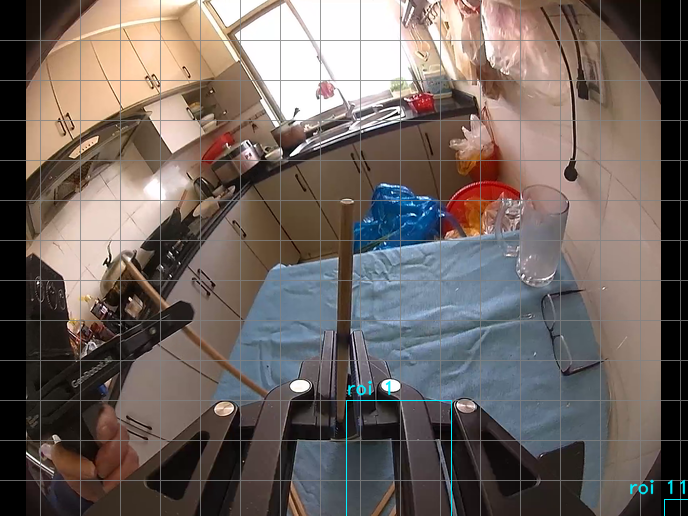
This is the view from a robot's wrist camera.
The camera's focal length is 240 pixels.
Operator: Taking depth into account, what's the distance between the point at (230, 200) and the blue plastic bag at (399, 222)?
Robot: 104.7 centimetres.
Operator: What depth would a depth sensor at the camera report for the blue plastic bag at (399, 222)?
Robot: 70.1 centimetres.
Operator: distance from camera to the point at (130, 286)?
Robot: 83.5 centimetres.
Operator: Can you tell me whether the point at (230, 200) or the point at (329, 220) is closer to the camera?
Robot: The point at (230, 200).
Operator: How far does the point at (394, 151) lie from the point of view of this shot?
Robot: 115.5 centimetres.
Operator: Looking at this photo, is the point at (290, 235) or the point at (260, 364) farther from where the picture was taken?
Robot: The point at (290, 235).
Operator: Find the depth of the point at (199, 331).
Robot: 99.7 centimetres.
